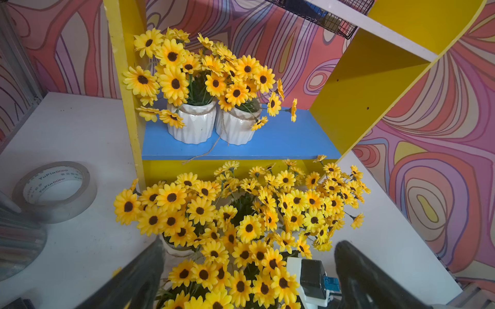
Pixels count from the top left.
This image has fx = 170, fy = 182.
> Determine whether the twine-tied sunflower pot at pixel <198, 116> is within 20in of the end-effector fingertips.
yes
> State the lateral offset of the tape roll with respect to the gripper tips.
left 12.9in
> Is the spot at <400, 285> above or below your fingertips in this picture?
below
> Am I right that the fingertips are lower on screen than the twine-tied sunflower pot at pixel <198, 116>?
yes
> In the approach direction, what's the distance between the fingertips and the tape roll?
approximately 6.2in
